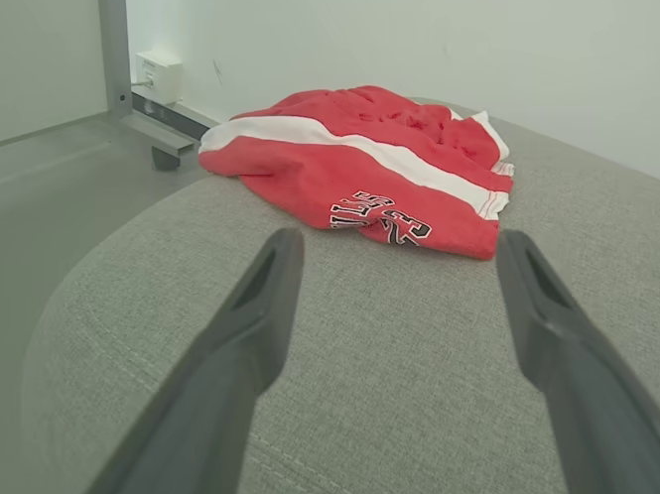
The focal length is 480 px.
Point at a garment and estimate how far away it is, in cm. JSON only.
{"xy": [369, 163], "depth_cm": 34.5}
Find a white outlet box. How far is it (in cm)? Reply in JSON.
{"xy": [158, 66], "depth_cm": 95.3}
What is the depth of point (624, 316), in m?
0.285
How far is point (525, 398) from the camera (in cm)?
23.6
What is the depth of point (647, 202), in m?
0.419
